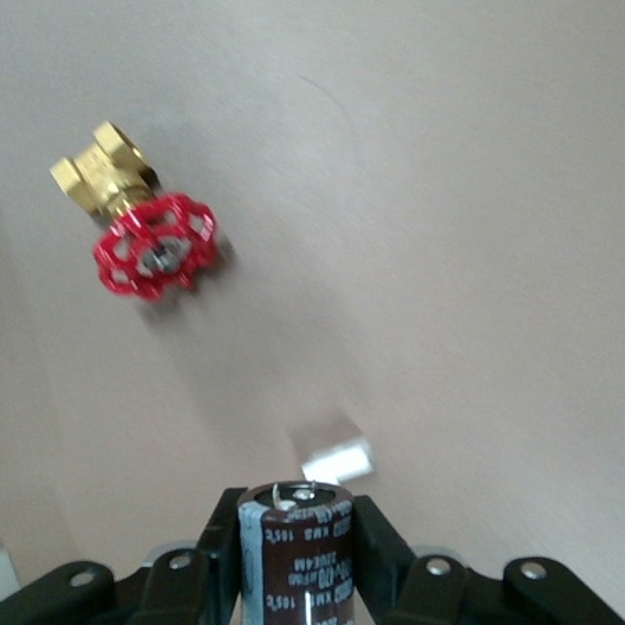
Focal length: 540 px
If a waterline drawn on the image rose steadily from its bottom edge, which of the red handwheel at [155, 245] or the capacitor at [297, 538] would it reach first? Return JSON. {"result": "the capacitor"}
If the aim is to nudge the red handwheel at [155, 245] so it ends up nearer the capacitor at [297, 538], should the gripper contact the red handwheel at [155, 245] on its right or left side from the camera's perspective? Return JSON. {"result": "left"}
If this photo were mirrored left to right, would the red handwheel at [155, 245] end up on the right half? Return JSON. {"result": "yes"}
